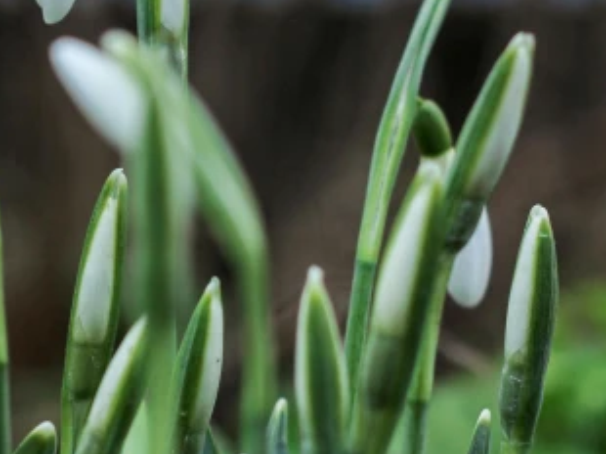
The longest visible dimension of the green bud sheath at x=528, y=329 is 3 cm.
The z-distance from the camera to the green bud sheath at x=528, y=329 is 25 cm.
